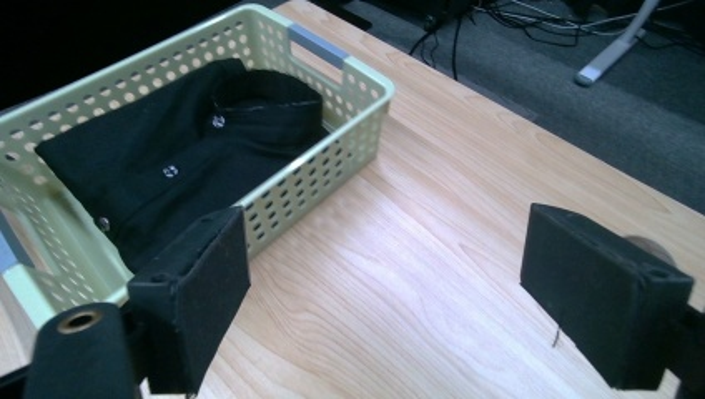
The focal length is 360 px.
(1) What depth would a depth sensor at the camera report for the shirt at 175,175, in millimetres? Leave out the unit.
Solution: 305
(2) From where this photo was taken, how far away is point 75,246, in millimetres? Leave out the unit.
Solution: 306
(3) What's the distance from my viewpoint to point 695,180, in millimetres? Leave out the unit.
Solution: 1182
(4) What's the straight distance from point 695,180 over to the shirt at 175,175, in millimetres? Leave out the unit.
Solution: 1557
(5) Estimate the distance between the camera and point 275,120. In millimetres, please. Leave out the unit.
Solution: 308
(6) How big is the depth gap between point 22,125 and point 622,305, in millimetres? Leave out the unit.
Solution: 229
(7) How much distance separates the camera from point 552,70, in millimetres? Leave out the unit.
Solution: 1494
(8) Can you measure point 622,305 to point 275,120, in millimetres? Leave out the unit.
Solution: 282
